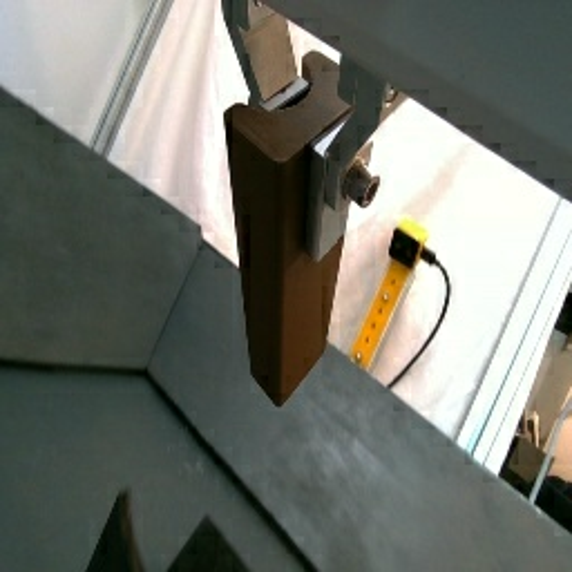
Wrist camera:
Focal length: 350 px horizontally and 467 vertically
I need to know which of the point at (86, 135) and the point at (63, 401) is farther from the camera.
point at (86, 135)

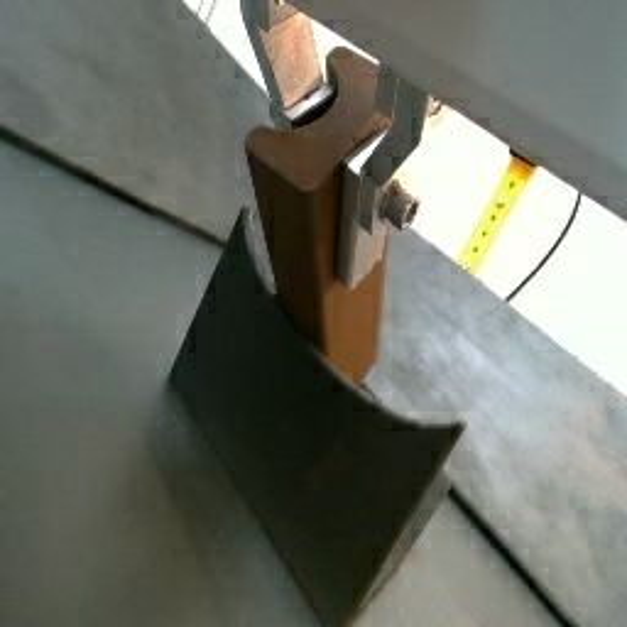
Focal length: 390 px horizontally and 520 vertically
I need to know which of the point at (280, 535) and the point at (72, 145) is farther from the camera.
point at (72, 145)

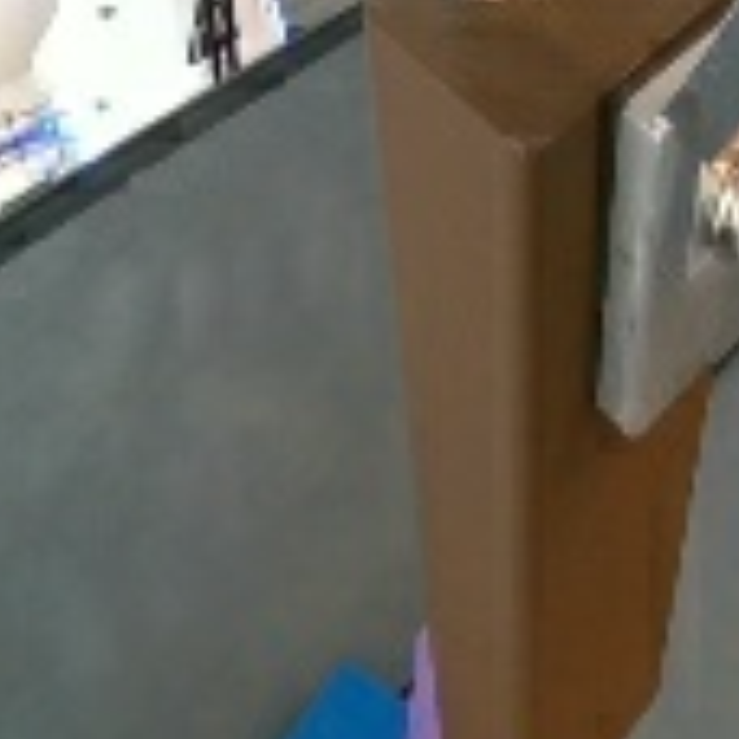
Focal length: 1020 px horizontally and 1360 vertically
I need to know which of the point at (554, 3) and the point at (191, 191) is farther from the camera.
point at (191, 191)

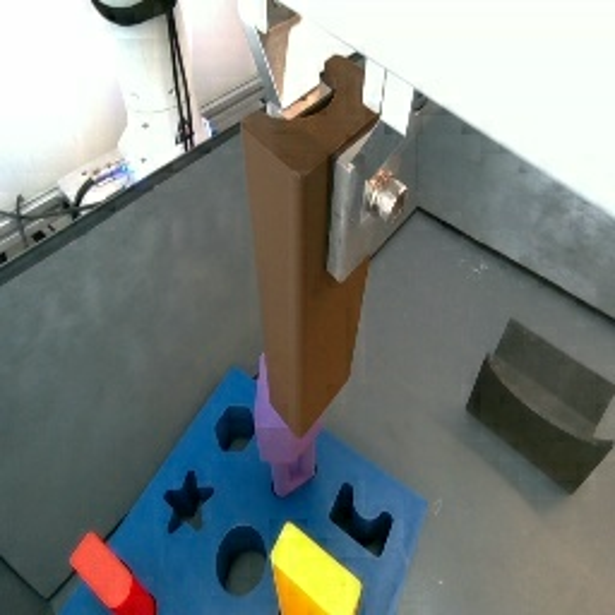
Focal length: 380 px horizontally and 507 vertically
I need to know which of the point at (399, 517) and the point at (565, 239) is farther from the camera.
point at (565, 239)

